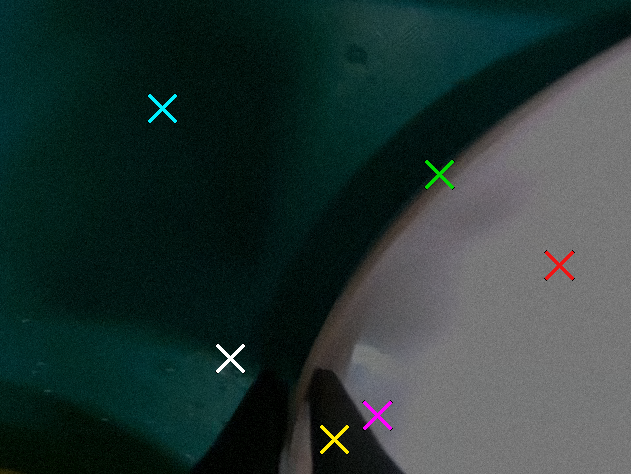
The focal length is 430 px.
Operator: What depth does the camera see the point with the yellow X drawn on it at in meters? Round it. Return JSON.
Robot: {"result_m": 0.06}
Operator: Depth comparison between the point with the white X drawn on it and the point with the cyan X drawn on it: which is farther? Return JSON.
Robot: {"result": "point with the white X drawn on it"}
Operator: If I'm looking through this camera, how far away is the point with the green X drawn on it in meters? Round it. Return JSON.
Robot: {"result_m": 0.08}
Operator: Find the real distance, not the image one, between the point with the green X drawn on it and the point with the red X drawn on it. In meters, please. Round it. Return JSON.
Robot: {"result_m": 0.04}
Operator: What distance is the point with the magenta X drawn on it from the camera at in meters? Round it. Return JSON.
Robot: {"result_m": 0.11}
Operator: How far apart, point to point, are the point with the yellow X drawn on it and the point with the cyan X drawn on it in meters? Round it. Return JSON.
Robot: {"result_m": 0.06}
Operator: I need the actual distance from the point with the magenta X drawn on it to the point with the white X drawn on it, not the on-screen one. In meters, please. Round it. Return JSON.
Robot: {"result_m": 0.04}
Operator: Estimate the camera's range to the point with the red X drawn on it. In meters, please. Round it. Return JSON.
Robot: {"result_m": 0.10}
